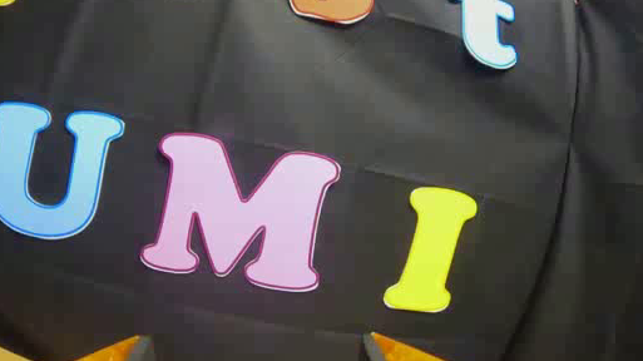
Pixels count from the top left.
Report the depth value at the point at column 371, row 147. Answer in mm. 854 mm
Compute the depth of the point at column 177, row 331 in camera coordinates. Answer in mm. 754 mm
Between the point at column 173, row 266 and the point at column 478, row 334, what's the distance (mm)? 706 mm
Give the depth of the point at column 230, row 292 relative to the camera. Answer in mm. 779 mm
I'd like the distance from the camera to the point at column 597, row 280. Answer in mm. 815 mm
